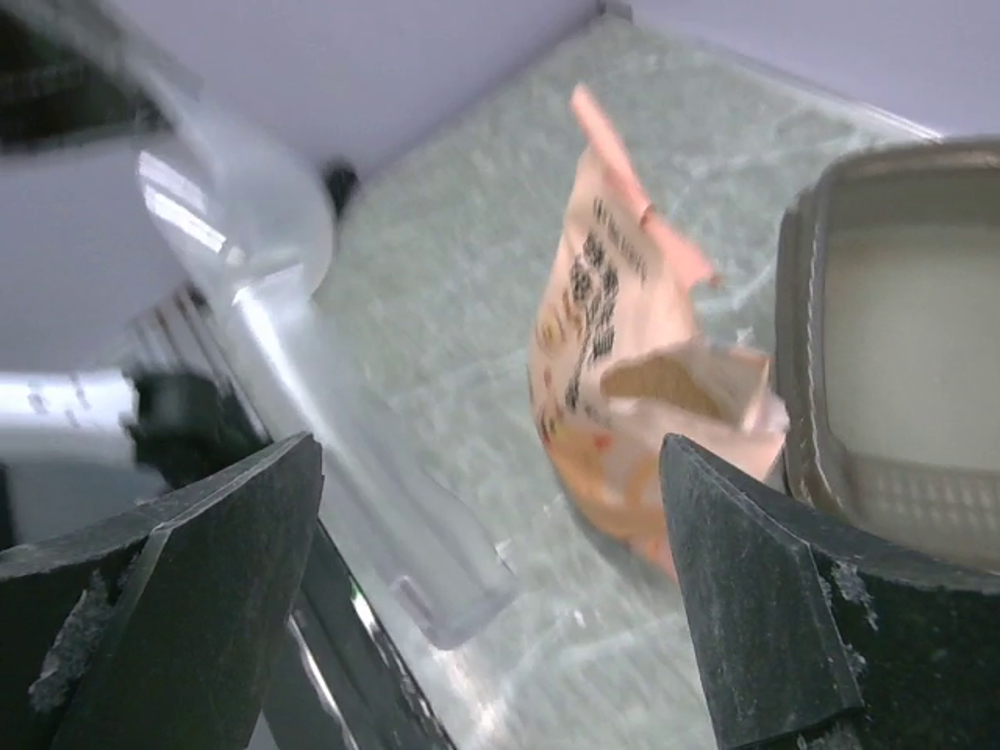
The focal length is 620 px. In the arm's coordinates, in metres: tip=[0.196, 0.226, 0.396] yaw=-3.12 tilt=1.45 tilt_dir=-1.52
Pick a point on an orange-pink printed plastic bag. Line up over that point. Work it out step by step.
Orange-pink printed plastic bag: at (627, 374)
Going straight down, the gripper lands at: (644, 660)
Offset right in the picture ≈ 0.025 m (measured in the arm's xy plane; from this camera angle, the point appears left of the landing spot)
Offset up in the picture ≈ 0.117 m
Picture right, in the arm's axes = (cos(yaw), sin(yaw)) = (cos(-3.12), sin(-3.12)) = (-1.000, -0.022)
Picture up, in the arm's axes = (-sin(yaw), cos(yaw)) = (0.022, -1.000)
Move = offset right × picture right + offset up × picture up = 0.025 × (-1.000, -0.022) + 0.117 × (0.022, -1.000) = (-0.022, -0.118) m
Target = tip + move = (0.196, 0.226) + (-0.022, -0.118) = (0.174, 0.108) m
Distance to move = √((-0.022)² + (-0.118)²) = 0.120 m
Lined up before moving (within 0.02 m)? 0.120 ≥ 0.02, so no
